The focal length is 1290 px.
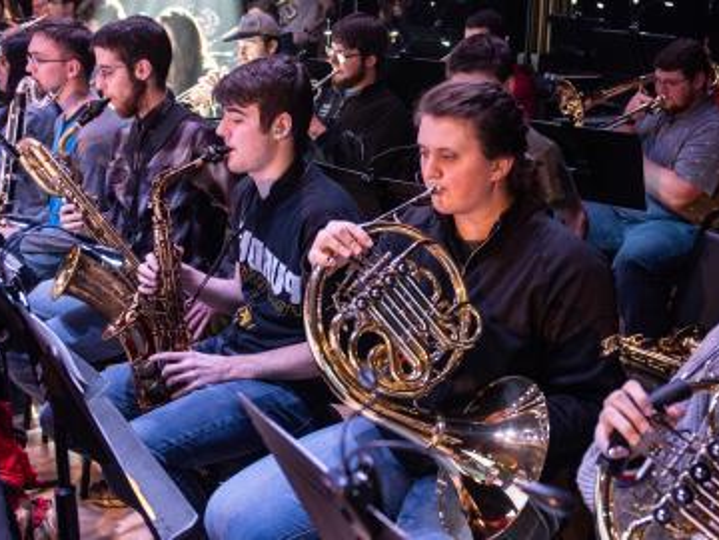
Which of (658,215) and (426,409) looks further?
(658,215)

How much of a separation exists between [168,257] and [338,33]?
2.40 metres

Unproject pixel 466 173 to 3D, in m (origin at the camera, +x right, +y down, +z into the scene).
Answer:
(0.24, -0.22, 2.88)

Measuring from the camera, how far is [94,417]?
2.34 meters

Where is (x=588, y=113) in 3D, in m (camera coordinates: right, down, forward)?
(1.31, -0.90, 7.32)

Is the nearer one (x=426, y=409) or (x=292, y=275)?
(x=426, y=409)

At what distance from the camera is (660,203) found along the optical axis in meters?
5.25

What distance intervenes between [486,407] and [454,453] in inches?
5.7

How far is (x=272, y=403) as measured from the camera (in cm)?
336

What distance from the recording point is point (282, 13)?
9.30m

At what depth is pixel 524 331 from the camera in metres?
2.78

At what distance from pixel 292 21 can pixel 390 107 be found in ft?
12.0

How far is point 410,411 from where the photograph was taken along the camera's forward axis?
267 centimetres

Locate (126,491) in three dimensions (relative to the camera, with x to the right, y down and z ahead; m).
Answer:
(-0.43, 0.41, 2.40)

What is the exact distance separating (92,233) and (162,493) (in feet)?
7.01

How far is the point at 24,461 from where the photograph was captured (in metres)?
4.14

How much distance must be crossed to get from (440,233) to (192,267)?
131cm

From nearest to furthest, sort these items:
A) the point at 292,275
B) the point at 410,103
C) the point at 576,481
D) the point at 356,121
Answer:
the point at 576,481
the point at 292,275
the point at 356,121
the point at 410,103

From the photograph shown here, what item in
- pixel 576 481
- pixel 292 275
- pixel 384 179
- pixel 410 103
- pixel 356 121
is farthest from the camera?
pixel 410 103

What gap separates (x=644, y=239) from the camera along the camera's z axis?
518 cm

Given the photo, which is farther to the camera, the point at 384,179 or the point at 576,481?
the point at 384,179

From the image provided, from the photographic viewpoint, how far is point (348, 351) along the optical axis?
9.23 feet

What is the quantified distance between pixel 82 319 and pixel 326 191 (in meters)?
1.21
